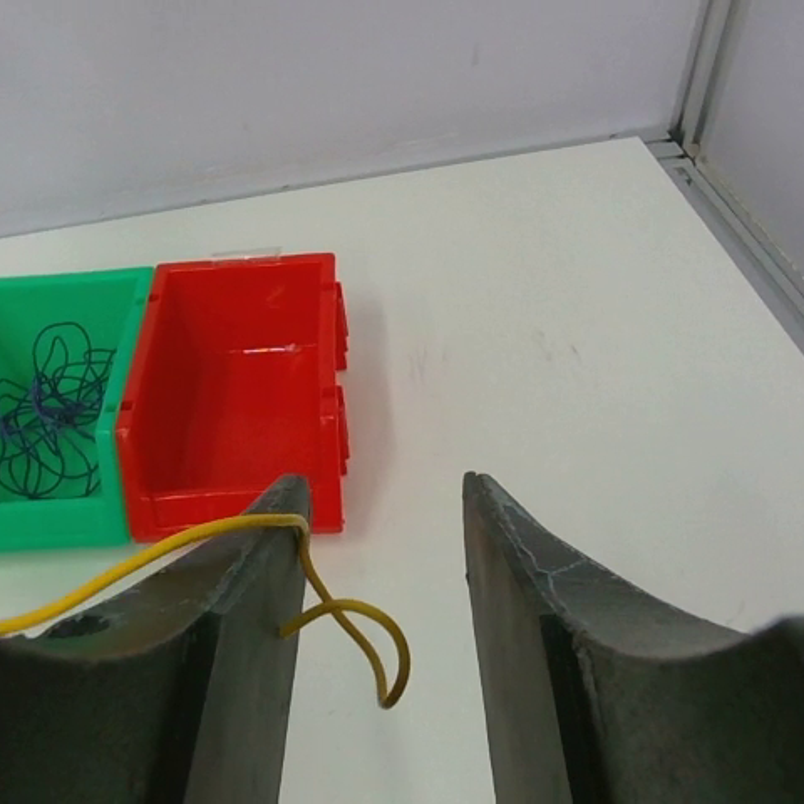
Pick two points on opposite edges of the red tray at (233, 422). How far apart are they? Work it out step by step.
Physical span ≈ 12.3 cm
Opposite edges: (121, 402), (340, 392)
Span in the image = √((340 - 121)² + (402 - 392)²) = 219 px
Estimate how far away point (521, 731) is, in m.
0.08
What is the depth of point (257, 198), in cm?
65.7
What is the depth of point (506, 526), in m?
0.11
